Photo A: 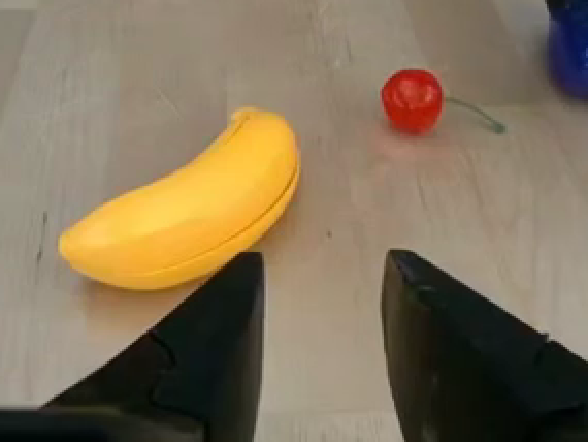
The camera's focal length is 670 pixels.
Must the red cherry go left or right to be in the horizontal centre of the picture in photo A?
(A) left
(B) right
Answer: (A)
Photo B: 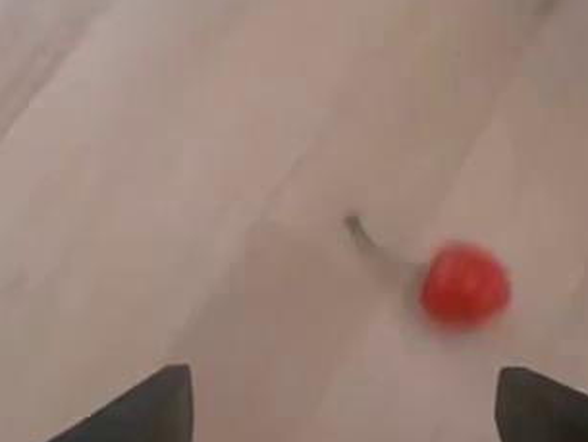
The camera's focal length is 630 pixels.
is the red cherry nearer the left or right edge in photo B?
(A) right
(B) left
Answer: (A)
